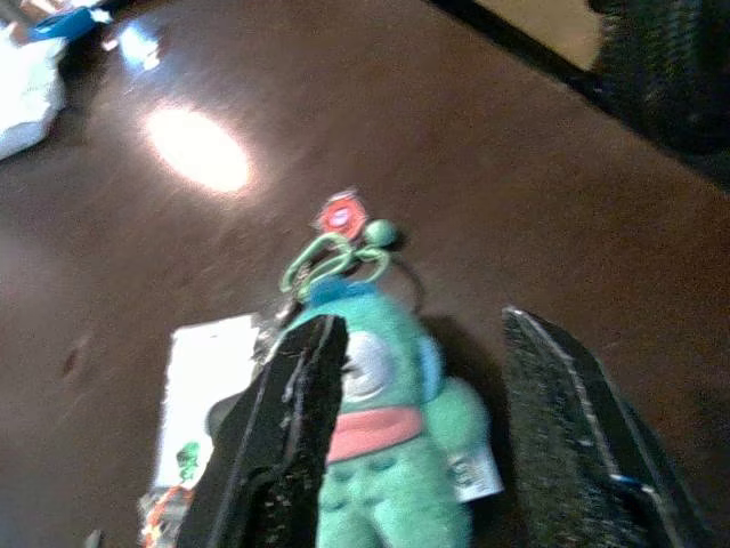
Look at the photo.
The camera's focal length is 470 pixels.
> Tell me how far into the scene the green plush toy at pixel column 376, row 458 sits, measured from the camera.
Roughly 5.8 inches.
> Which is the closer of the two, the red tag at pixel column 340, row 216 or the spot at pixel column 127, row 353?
Should be the red tag at pixel column 340, row 216.
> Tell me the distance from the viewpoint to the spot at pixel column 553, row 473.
3.0 inches from the camera.
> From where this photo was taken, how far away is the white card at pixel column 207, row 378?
9.3 inches.
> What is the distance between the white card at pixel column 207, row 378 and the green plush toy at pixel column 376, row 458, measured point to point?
It comes to 4.9 inches.
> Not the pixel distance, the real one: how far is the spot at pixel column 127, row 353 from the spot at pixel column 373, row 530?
Estimated: 7.9 inches.
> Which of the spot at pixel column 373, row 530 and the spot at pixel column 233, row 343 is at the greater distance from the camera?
The spot at pixel column 233, row 343, by depth.
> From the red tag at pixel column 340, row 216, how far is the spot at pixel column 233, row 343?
approx 3.3 inches
